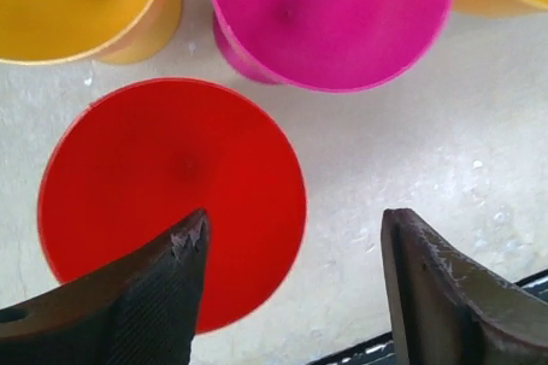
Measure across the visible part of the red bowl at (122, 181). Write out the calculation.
Real size: about 8.1 cm
Edge pixels: (53, 151), (300, 242)
Size in pixels = sqrt((300 - 53)^2 + (242 - 151)^2) = 263 px
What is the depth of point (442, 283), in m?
0.093
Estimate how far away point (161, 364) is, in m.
0.102
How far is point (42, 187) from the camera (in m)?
0.152
